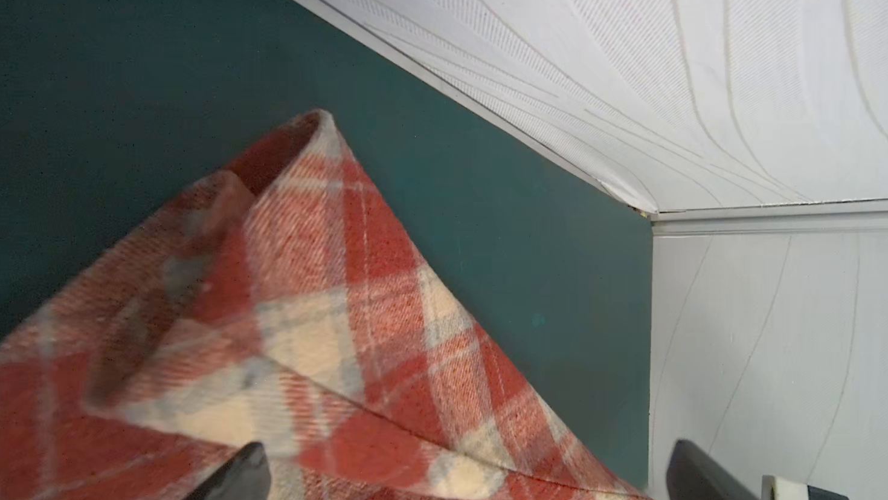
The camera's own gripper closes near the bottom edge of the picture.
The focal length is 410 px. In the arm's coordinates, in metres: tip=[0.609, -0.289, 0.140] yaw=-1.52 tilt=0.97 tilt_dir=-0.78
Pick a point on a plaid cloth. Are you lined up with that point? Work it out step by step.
Plaid cloth: at (479, 493)
Spot straight below the gripper: (283, 403)
Error right in the image: about 0.110 m
Error up in the image: about -0.065 m
Image right, in the arm's axes = (cos(yaw), sin(yaw)) = (cos(-1.52), sin(-1.52)) = (0.051, -0.999)
Image up, in the arm's axes = (-sin(yaw), cos(yaw)) = (0.999, 0.051)
Move = error right * image right + error up * image up = 0.110 * (0.051, -0.999) + (-0.065) * (0.999, 0.051) = (-0.059, -0.113) m
Goal = tip + move = (0.609, -0.289) + (-0.059, -0.113) = (0.550, -0.402) m
Length of the move = sqrt((-0.059)^2 + (-0.113)^2) = 0.127 m
Lined up (within 0.02 m)? 0.127 >= 0.02, so no
